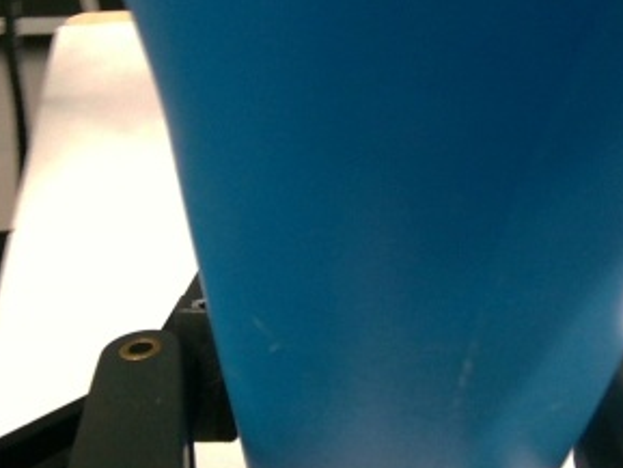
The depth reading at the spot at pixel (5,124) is 1367 mm.
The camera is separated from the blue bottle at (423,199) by 41 mm.
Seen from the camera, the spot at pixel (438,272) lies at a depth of 46 mm.
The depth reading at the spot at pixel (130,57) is 442 mm.
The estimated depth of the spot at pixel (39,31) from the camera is 1575 mm.
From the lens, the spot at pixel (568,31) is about 33 mm away.
